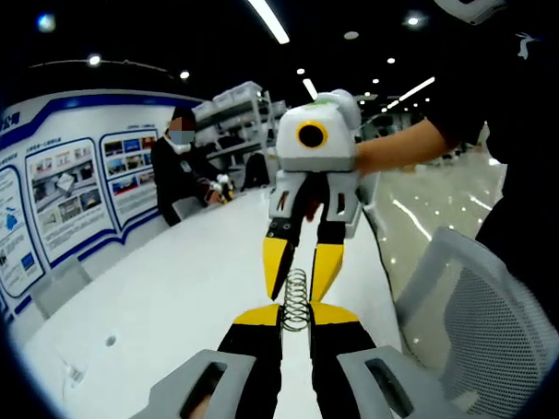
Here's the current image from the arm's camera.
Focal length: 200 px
Operator: Depth to the spot at (x=402, y=203), please. Measure in centimetres. Just the number.
Robot: 268.2
Operator: Depth to the spot at (x=145, y=252), please. Measure in centimetres. Just the number.
Robot: 82.5
Operator: Depth to the spot at (x=210, y=270), please. Measure in centimetres. Just the number.
Robot: 55.8
Operator: Depth to the spot at (x=243, y=187), please. Measure in centimetres. Just the number.
Robot: 237.1
